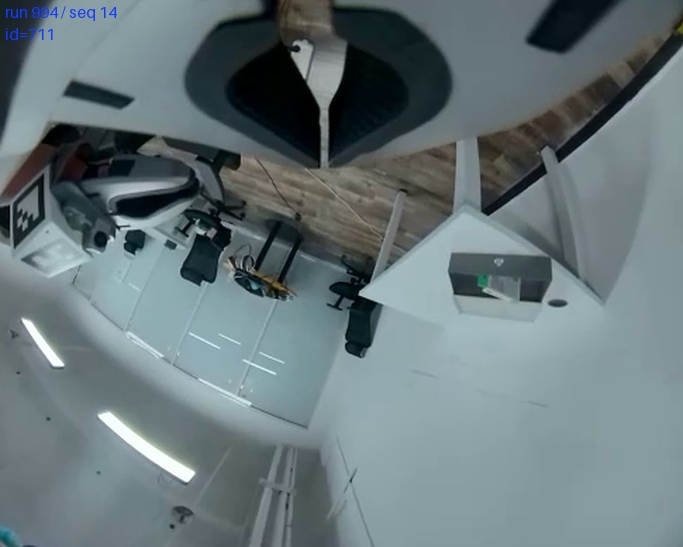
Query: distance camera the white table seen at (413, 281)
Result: 0.7 m.
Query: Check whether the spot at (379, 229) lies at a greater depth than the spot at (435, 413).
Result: Yes.
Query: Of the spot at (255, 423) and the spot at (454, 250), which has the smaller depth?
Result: The spot at (454, 250).
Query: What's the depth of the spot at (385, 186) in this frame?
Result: 1.3 m.
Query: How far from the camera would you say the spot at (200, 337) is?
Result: 2.5 m.
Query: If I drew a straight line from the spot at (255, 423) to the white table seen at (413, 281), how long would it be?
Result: 2.9 m.
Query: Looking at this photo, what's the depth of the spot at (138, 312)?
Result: 2.4 m.
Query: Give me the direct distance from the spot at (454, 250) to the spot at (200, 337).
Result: 3.2 m.
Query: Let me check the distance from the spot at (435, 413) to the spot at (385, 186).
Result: 1.3 m.
